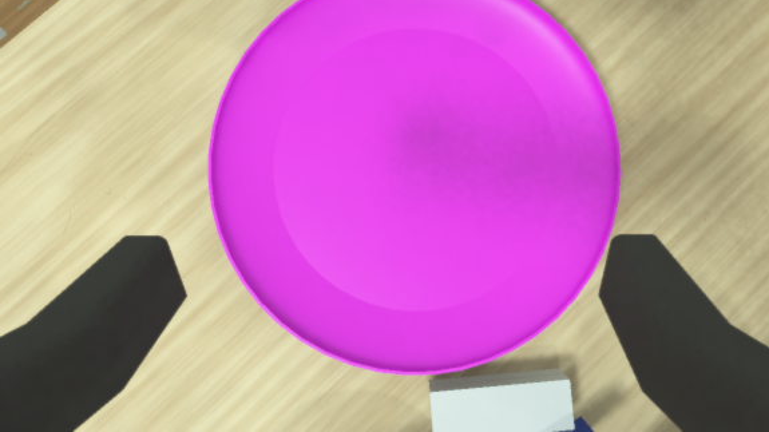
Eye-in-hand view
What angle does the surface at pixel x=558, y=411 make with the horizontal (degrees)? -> 0
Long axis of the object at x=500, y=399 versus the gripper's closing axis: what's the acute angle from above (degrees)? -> 4
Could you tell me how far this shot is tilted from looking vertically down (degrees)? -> 4
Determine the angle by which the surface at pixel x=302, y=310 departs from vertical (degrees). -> 67
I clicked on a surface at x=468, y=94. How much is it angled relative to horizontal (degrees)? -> 0
